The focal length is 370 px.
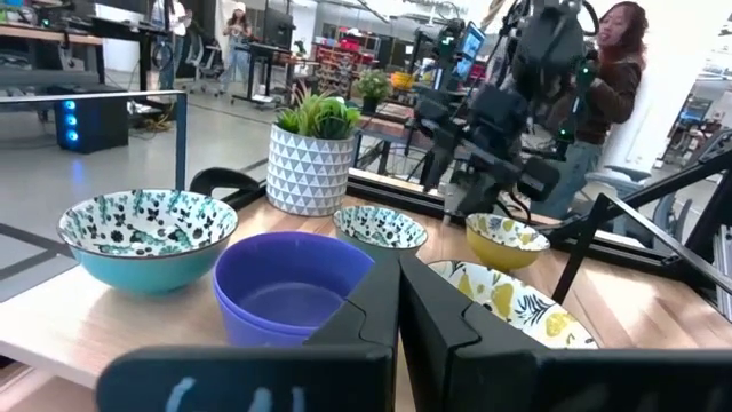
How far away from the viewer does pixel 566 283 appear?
33.7 centimetres

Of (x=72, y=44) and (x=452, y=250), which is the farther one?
(x=72, y=44)

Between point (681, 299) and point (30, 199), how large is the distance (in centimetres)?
291.3

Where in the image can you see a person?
[611, 69]

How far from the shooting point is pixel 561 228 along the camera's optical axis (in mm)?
659

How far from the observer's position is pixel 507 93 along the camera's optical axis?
430 mm

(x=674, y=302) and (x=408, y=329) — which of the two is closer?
(x=408, y=329)

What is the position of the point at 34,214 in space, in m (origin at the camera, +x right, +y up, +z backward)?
(-1.825, -0.026, -2.004)

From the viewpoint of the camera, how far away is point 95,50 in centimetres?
332.0

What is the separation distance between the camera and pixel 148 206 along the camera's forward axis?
1.068ft

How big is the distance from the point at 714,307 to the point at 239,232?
0.72 m

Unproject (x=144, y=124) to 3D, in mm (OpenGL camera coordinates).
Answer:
(-2206, 843, -3622)

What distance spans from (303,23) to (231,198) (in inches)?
169.41

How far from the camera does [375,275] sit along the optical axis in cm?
8.8

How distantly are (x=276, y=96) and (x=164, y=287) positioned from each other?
473.1 centimetres

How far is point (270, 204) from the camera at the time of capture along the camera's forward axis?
0.60 m

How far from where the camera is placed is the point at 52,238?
6.051ft

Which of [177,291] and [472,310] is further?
[177,291]
